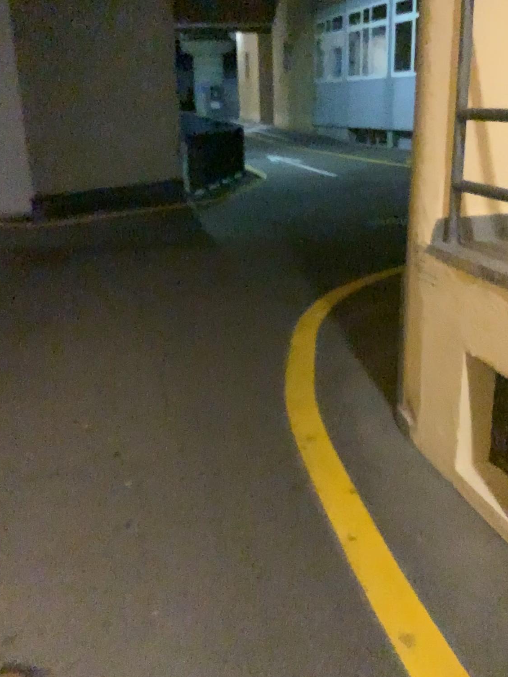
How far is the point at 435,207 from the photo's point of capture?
283 cm

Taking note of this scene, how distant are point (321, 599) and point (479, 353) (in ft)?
3.27

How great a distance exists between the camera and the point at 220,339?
452 centimetres

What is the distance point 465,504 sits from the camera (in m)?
2.67

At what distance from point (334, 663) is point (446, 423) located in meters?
1.23

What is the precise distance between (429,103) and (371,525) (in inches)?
62.2

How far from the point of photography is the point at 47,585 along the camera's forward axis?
230 cm

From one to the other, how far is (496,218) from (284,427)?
1305 millimetres

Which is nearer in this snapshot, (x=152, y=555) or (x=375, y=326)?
(x=152, y=555)

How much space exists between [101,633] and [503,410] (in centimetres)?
152

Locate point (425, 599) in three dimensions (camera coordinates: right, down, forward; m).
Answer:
(0.52, 0.79, 2.18)

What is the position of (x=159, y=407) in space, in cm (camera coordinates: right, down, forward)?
(-47, 34, 361)

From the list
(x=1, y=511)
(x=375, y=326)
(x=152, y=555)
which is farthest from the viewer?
(x=375, y=326)

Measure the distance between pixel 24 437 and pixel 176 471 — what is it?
793mm

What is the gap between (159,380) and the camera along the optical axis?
394 cm

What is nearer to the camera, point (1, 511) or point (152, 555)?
point (152, 555)

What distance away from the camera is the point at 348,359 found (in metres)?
4.12

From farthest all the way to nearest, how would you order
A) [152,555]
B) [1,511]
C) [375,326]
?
[375,326] → [1,511] → [152,555]

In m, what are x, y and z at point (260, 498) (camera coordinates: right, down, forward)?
(0.02, 0.61, 2.77)

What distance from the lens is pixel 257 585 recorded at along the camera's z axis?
2.27 meters

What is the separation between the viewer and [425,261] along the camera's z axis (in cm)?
288

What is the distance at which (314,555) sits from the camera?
2414 millimetres
